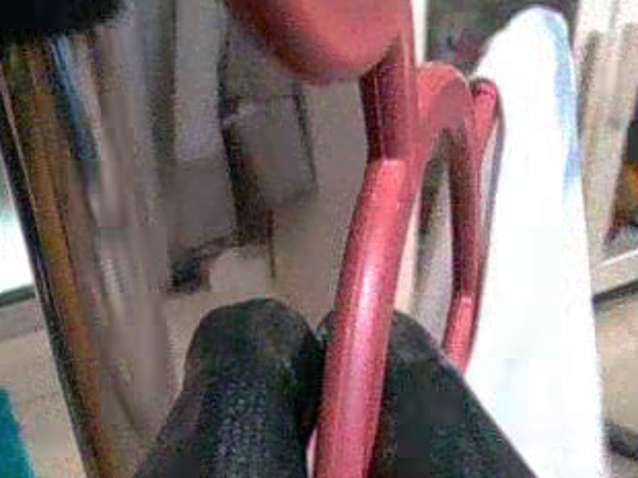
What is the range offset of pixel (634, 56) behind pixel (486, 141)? I'd say 96.6 cm.
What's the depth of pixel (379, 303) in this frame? It's about 7.7 cm away.
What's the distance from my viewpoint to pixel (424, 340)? 8.4 cm or so.
